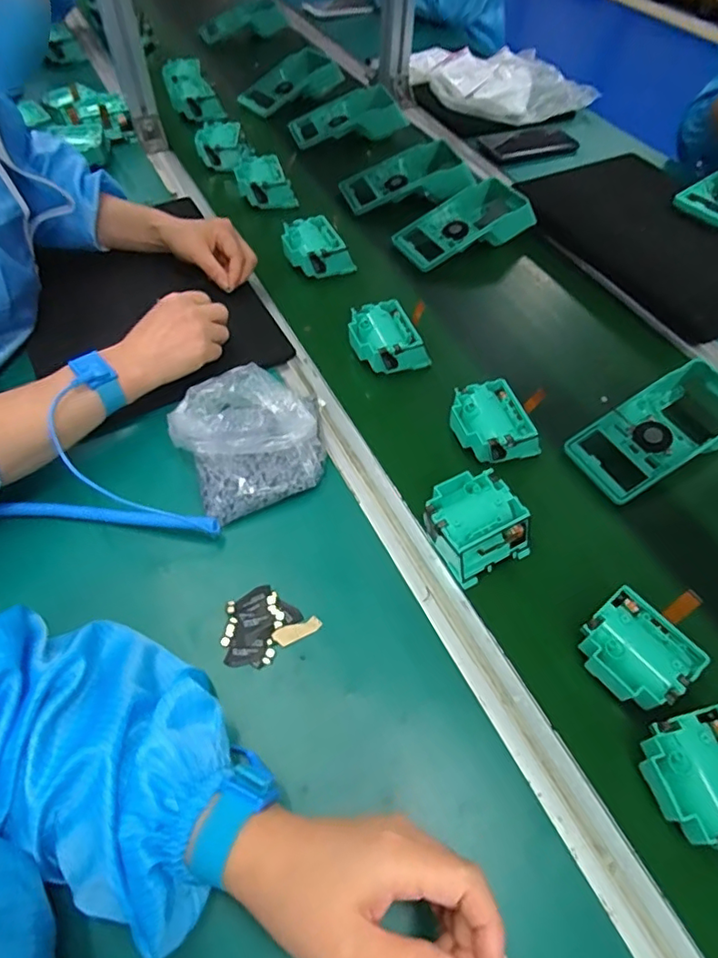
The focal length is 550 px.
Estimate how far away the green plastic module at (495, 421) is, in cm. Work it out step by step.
Edge pixels: (452, 431), (528, 415)
Physical span ≈ 7.7 cm
Apparent span = √((528 − 452)² + (431 − 415)²) = 78 px
Distance from the camera = focal length × physical span / apparent span = 550 × 7.7 / 78 = 54.3 cm
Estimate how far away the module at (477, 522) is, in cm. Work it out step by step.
Edge pixels: (440, 483), (489, 572)
Physical span ≈ 8.7 cm
Apparent span = √((489 − 440)² + (572 − 483)²) = 102 px
Distance from the camera = focal length × physical span / apparent span = 550 × 8.7 / 102 = 46.9 cm
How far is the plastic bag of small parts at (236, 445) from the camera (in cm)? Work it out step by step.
Edge pixels: (194, 464), (317, 409)
Physical span ≈ 12.4 cm
Apparent span = √((317 − 194)² + (464 − 409)²) = 135 px
Distance from the camera = focal length × physical span / apparent span = 550 × 12.4 / 135 = 50.5 cm
